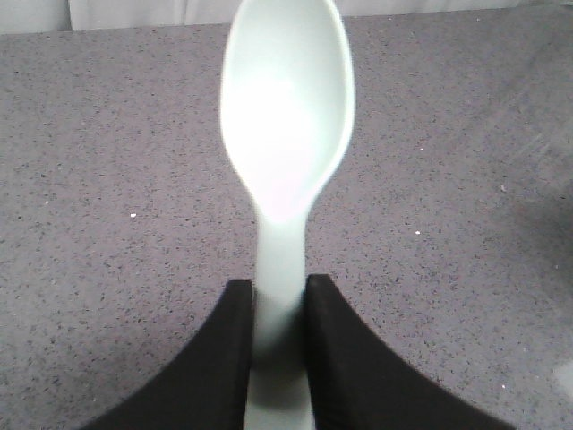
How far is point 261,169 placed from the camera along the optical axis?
0.142 meters

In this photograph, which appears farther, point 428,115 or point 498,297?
point 428,115

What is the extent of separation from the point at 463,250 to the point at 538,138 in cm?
24.7

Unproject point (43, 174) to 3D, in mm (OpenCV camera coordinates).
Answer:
(-221, -21, 425)

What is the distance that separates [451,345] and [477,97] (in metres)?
0.376

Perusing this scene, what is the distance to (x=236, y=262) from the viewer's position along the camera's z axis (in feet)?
1.374

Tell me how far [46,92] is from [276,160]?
0.425 meters

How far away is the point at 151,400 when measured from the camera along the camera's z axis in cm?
6.6

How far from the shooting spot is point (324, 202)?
480 mm

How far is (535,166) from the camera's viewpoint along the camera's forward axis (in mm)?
582

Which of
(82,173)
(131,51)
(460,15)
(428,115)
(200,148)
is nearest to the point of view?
(82,173)

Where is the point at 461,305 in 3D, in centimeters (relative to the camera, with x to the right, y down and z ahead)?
(18.4, 10.9, 44.6)

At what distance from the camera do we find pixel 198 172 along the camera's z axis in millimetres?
465

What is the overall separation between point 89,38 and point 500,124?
1.783 feet

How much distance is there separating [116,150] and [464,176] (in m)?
0.402

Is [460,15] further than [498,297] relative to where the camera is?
Yes

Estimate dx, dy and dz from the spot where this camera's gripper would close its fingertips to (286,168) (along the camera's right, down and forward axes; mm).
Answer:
(3, -39, 24)

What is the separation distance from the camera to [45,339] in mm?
348

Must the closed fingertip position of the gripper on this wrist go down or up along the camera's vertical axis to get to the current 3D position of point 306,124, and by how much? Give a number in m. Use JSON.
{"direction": "up", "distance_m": 0.055}

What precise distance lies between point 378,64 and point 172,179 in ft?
1.151

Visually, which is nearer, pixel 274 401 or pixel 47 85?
pixel 274 401

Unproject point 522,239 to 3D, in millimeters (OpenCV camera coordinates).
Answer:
(278, 49, 508)

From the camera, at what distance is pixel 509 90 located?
2.178 feet

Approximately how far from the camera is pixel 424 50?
2.209ft

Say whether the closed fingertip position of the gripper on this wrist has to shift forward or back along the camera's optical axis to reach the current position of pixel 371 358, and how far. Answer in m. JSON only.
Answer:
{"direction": "back", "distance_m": 0.041}

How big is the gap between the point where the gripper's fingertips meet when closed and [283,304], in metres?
0.009

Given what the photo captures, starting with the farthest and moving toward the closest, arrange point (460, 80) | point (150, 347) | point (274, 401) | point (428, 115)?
1. point (460, 80)
2. point (428, 115)
3. point (150, 347)
4. point (274, 401)
